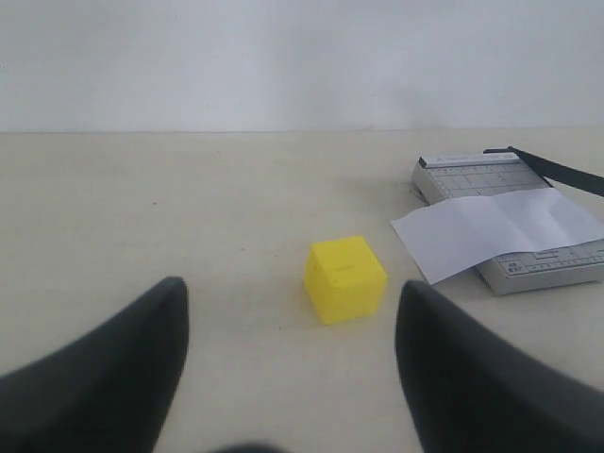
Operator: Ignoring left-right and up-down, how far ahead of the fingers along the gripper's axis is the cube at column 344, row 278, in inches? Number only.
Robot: 11.3
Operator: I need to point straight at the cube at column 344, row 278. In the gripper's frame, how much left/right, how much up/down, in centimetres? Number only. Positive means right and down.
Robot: (5.3, 15.2)
